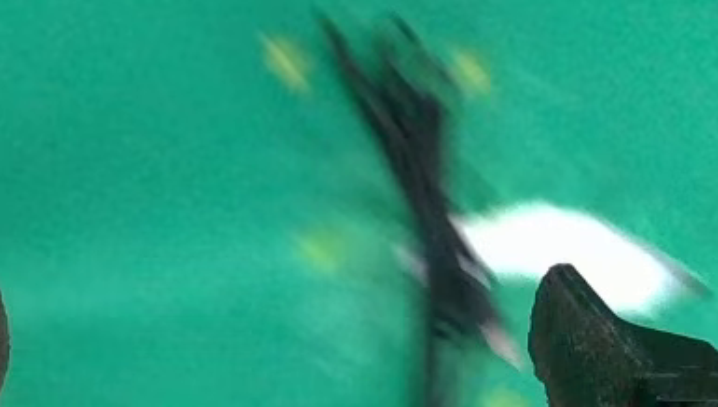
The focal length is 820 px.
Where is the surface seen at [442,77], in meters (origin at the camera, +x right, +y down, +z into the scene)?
(0.027, -0.043, 0.292)

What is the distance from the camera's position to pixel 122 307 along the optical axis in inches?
10.35

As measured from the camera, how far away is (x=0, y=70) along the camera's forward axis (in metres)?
0.258

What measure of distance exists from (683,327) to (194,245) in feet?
0.570

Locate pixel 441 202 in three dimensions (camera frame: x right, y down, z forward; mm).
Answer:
(27, 0, 290)

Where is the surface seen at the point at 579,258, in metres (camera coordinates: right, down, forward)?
(0.074, 0.020, 0.300)

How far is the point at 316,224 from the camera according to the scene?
280mm

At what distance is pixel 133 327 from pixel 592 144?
171mm

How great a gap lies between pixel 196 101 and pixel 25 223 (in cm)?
7.1

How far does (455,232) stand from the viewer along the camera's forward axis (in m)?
0.290

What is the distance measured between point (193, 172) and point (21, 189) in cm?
5.8

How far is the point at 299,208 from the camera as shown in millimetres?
279

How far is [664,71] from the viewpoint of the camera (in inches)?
12.21

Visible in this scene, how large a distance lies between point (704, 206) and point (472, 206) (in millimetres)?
83

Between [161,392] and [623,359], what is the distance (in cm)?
18.0

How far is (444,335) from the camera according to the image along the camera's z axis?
0.288 meters

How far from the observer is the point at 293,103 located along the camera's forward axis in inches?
11.01

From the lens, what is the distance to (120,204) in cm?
26.4
